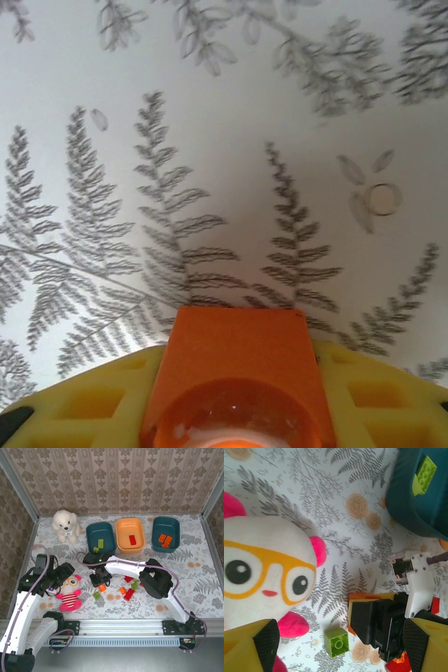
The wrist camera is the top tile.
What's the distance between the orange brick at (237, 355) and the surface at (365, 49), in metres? Roughly 0.068 metres in a straight line.
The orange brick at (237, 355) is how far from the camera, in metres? Looks like 0.078 metres.
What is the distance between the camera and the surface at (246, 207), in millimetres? The camera is 87 millimetres from the surface at (246, 207).
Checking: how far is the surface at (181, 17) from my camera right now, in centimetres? Estimated at 7.7 centimetres.
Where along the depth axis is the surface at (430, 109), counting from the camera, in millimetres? Roughly 73 millimetres from the viewpoint.
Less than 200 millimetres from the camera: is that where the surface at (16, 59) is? Yes.
